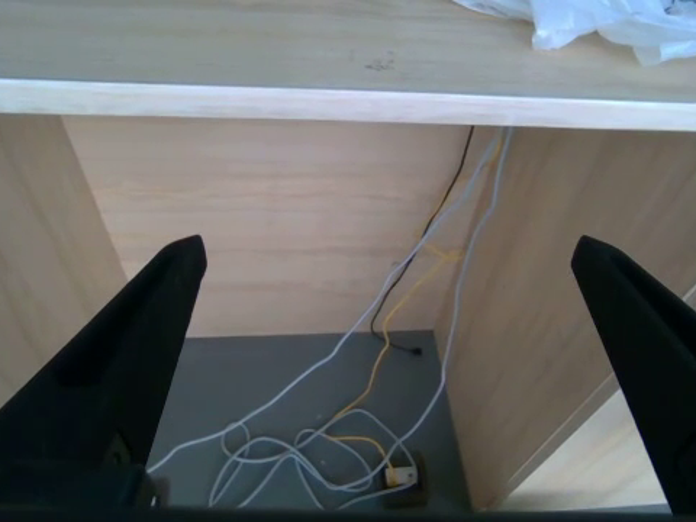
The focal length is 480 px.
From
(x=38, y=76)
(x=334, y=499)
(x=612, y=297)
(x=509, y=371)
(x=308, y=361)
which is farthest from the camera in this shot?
(x=308, y=361)

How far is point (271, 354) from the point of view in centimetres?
128.0

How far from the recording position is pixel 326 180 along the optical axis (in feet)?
3.158

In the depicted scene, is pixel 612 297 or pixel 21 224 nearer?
pixel 612 297

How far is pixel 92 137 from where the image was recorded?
2.814ft

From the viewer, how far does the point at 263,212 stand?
1012mm

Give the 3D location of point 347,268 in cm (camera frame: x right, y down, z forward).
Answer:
(0.5, 2.2, 114.8)

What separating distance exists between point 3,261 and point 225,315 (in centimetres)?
60.8

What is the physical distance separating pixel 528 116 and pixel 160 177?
79.8cm

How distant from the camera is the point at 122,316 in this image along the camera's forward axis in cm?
9.7

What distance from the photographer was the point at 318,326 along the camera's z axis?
1.306 metres

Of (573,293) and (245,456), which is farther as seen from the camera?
(245,456)

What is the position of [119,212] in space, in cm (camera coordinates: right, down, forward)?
(-45.4, -9.6, 98.1)

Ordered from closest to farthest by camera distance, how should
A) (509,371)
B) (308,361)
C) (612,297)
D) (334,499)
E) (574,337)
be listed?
1. (612,297)
2. (574,337)
3. (509,371)
4. (334,499)
5. (308,361)

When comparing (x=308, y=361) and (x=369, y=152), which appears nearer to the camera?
(x=369, y=152)

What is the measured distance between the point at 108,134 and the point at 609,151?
2.611 ft

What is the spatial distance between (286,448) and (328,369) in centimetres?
22.6

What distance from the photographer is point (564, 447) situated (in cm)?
72.5

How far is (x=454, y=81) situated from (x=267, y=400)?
41.57 inches

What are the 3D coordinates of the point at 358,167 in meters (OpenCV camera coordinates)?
(0.026, -0.179, 0.943)

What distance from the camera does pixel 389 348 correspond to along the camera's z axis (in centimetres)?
130.3

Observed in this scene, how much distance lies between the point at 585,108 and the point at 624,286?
0.212m

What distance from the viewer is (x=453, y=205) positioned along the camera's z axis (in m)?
0.998
